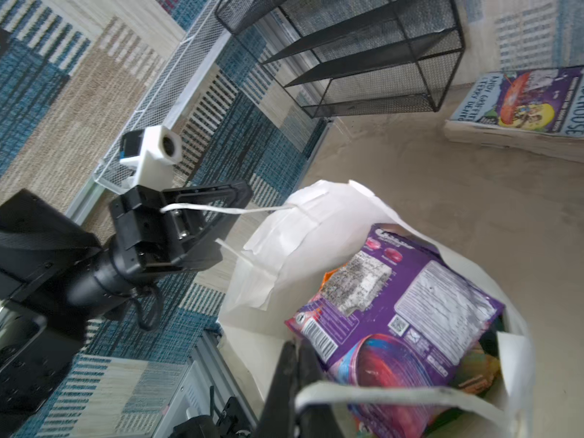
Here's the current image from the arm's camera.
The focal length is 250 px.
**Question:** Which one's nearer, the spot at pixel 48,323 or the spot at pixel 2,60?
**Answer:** The spot at pixel 48,323 is in front.

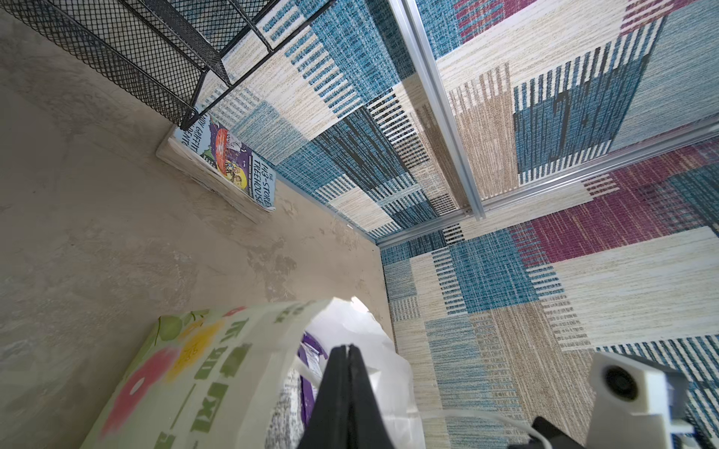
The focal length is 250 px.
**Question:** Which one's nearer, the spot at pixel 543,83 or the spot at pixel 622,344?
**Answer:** The spot at pixel 543,83 is in front.

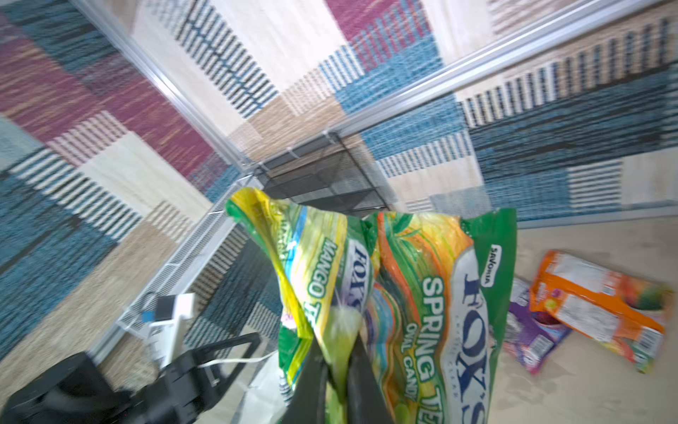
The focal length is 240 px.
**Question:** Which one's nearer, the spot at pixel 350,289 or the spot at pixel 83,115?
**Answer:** The spot at pixel 350,289 is in front.

